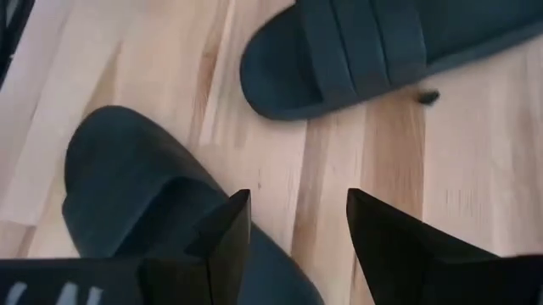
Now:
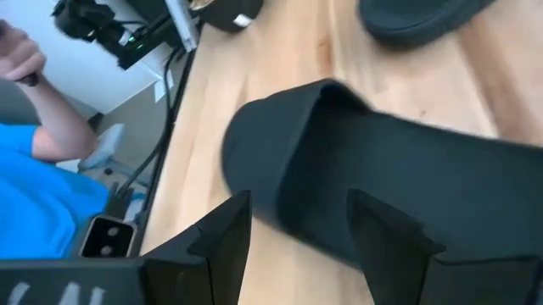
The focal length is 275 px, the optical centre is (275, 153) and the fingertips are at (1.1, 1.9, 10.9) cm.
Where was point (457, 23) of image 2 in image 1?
[310, 117]
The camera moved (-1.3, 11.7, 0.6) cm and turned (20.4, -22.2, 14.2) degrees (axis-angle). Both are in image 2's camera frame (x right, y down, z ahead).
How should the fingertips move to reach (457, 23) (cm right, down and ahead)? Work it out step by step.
Same point in image 1: (310, 117)
Lens distortion: small
With the camera's turn undone = (310, 117) rotated by (-20.4, 22.2, -14.2) degrees = (433, 195)
Shift in y = 195 - 23 = 172 px
Pixels from centre = 195 - 153 = 42 px
Depth = (focal length × move down - pixels from centre × move ahead) / shift = (275 × 11.7 - 42 × 0.6) / 172 = (3217.5 - 25.2) / 172 = 3192.3 / 172 = 18.6 cm
Right of the camera ≈ 12.5 cm
Down from the camera ≈ -8.9 cm
Offset = (right, down, depth) - fingertips = (12.5, -8.9, 18.6) - (1.1, 1.9, 10.9) = (11.4, -10.8, 7.7) cm
Between the fingers? no
